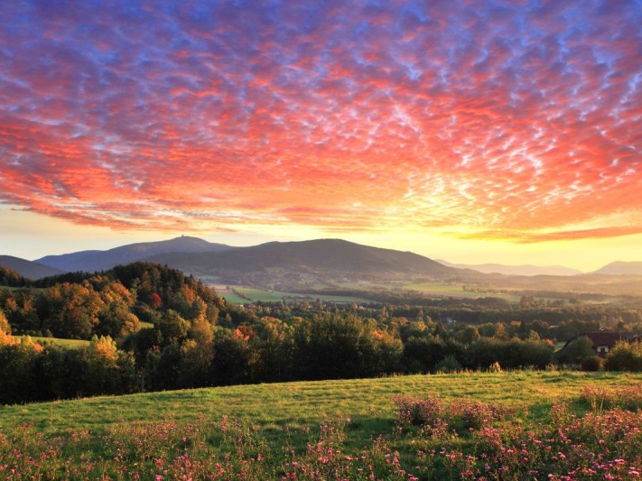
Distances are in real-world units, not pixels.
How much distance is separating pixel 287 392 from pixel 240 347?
29076 mm

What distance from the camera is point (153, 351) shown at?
5846cm

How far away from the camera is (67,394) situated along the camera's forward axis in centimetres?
4233

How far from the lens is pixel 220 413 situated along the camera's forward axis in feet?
52.0

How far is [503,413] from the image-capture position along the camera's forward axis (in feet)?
36.8

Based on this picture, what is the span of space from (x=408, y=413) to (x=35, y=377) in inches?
1771

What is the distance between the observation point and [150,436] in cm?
1102

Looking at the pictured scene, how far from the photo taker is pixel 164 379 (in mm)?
51102

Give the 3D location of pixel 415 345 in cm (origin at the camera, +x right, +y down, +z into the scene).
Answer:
(1196, 1334, 5076)

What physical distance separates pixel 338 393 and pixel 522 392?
8.43m

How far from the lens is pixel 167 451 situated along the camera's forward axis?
10045 millimetres

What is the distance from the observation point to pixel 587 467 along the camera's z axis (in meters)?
6.72

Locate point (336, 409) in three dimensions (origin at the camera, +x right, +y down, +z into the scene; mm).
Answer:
(587, 6485, 15365)

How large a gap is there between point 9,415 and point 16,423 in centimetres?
367

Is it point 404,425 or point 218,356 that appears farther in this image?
point 218,356

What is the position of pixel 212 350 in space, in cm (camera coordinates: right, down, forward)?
(-1340, 1375, 4982)

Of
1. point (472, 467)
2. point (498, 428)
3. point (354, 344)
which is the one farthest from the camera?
point (354, 344)

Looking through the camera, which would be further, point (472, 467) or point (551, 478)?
point (472, 467)

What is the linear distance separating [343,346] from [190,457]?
35111 mm

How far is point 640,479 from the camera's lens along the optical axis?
19.0ft

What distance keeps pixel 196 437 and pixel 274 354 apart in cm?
3859

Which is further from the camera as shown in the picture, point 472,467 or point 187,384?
point 187,384

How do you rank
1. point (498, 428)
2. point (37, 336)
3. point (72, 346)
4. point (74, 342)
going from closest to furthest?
point (498, 428)
point (72, 346)
point (74, 342)
point (37, 336)
